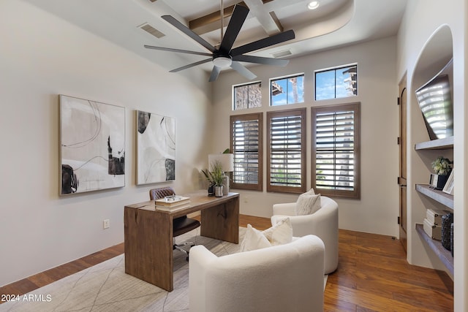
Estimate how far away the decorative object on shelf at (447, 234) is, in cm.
194.7
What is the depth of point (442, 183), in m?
2.117
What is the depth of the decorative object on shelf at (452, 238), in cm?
184.4
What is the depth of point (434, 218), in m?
2.234
